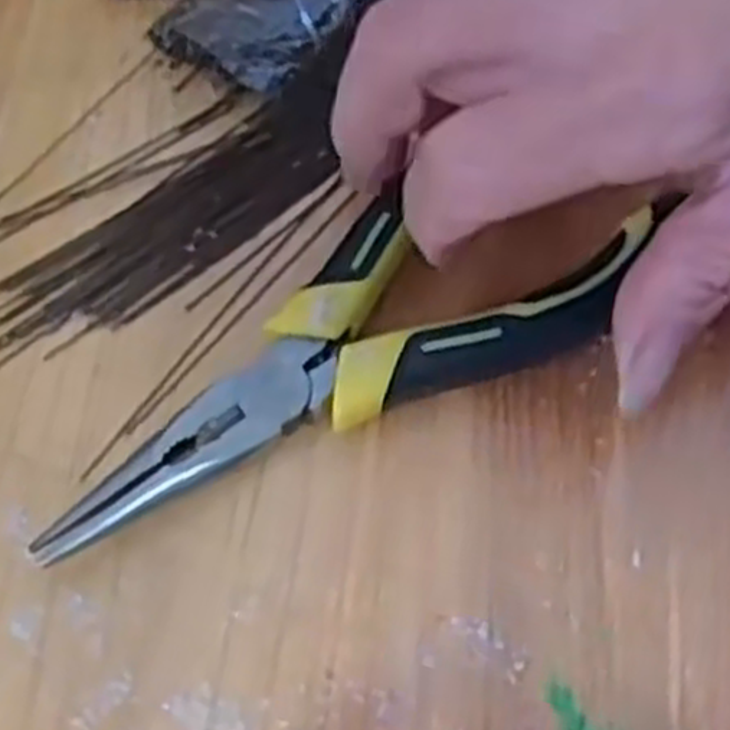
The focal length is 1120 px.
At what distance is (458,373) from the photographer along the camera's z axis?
249 millimetres

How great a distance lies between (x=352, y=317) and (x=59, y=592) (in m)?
0.086

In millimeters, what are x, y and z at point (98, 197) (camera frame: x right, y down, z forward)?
(-66, -42, 274)

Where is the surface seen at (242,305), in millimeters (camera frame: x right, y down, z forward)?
(-29, -14, 264)

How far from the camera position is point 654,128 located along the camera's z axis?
0.204 metres

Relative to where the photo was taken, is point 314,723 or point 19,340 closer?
point 314,723

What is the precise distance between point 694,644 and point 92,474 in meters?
0.132

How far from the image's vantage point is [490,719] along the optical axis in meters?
0.226

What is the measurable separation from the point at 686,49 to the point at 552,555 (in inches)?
4.16

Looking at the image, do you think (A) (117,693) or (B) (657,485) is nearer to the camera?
(A) (117,693)

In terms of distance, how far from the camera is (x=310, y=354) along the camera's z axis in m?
0.245

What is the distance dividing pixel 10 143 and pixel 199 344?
0.252ft

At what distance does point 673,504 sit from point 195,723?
11.1 centimetres

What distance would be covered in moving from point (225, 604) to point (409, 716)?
4.4 cm

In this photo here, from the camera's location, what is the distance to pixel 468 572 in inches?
9.41

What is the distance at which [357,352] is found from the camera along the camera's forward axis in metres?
0.242

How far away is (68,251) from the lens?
0.880ft

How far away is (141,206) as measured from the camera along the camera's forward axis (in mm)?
273

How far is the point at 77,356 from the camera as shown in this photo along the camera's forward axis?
0.257 meters

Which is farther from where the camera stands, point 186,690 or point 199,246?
point 199,246

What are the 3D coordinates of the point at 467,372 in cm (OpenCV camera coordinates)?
(2.2, 0.2, 24.9)
